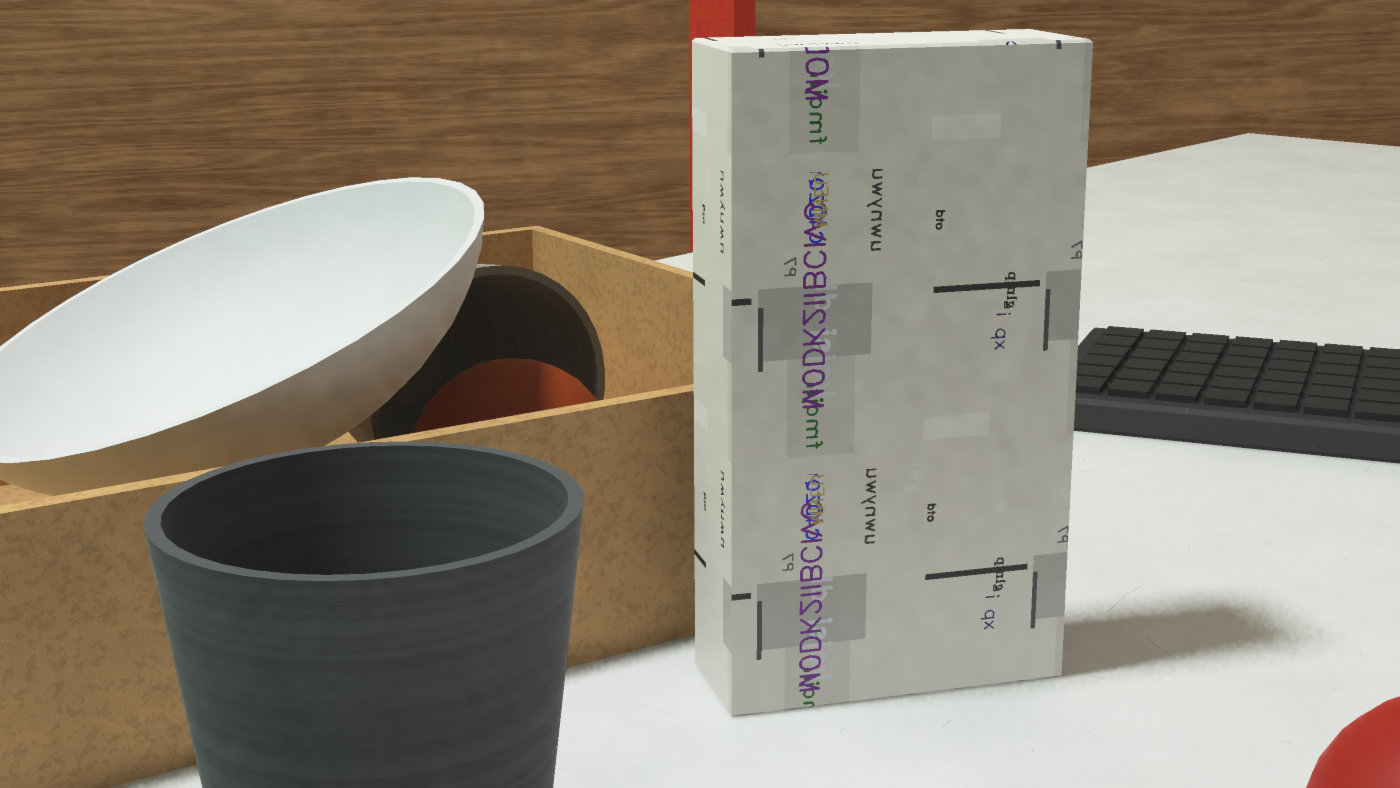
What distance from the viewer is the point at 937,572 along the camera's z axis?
508 mm

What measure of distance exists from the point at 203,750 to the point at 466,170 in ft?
10.273

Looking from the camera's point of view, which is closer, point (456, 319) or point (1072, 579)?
point (1072, 579)

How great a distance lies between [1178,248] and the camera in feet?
3.729

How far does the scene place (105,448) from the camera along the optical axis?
0.496 m

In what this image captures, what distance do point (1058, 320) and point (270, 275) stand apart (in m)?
0.284

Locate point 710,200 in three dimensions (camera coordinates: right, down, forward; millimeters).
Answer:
(3, -50, 484)

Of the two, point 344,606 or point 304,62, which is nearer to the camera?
point 344,606

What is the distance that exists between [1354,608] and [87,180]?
3.034 meters

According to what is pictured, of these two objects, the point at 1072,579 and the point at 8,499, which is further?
the point at 8,499

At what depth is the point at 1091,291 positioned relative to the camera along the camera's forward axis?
1.019 m

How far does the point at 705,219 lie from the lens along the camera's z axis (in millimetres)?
490

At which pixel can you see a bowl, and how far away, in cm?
[239, 338], 63.7 cm

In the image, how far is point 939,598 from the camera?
51.0 cm

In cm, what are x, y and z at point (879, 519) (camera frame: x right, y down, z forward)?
(4.8, 3.3, 49.9)

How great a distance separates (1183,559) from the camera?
2.027 feet

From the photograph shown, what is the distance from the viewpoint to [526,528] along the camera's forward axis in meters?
0.387

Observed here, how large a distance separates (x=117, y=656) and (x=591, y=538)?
0.134 meters
